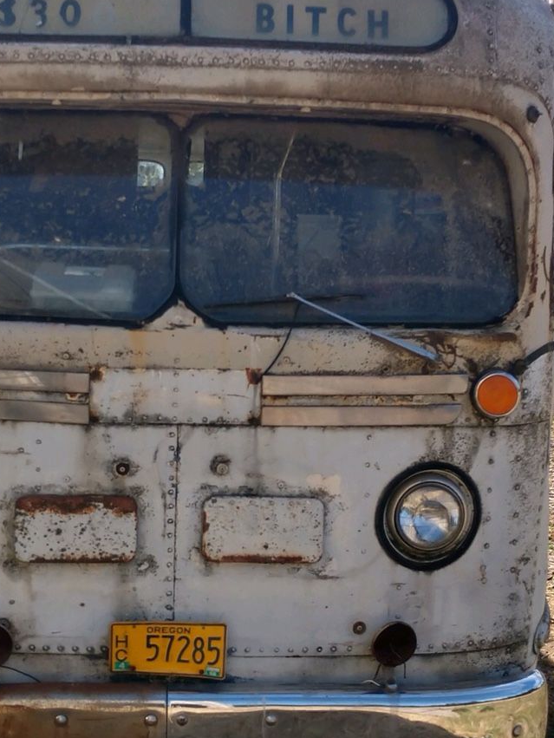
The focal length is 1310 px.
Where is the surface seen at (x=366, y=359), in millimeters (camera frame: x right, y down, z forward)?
(257, -29, 3815)

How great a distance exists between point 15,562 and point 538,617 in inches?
65.0

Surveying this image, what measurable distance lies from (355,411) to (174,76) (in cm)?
109

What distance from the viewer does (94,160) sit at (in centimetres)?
382

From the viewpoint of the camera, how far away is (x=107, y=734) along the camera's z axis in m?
3.70

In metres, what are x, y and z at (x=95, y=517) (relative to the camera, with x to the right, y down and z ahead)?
(-0.52, 0.42, 3.73)

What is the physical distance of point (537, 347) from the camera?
4033 mm

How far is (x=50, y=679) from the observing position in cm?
379

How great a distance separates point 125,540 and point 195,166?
111 centimetres

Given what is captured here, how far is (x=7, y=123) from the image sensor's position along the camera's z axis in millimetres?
3805

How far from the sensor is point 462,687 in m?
3.95

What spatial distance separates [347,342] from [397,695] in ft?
3.38

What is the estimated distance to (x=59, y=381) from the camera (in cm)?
369

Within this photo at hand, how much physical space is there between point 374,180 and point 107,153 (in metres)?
0.81

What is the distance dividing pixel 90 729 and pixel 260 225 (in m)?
1.52

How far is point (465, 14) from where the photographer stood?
12.5ft

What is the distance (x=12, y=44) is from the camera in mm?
3595

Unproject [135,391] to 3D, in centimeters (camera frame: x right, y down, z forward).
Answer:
(-40, 6, 373)
